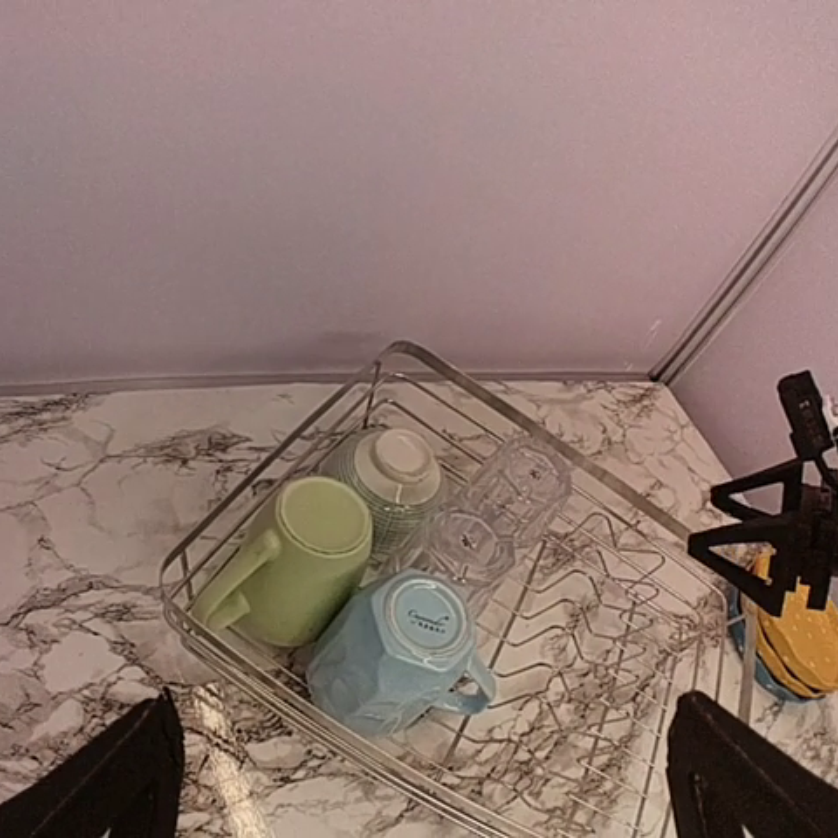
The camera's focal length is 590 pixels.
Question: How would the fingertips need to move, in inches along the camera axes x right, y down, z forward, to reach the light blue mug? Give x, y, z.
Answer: -0.5, 2.4, 7.4

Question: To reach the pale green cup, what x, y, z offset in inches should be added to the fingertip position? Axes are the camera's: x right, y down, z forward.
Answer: -2.7, 0.9, 8.7

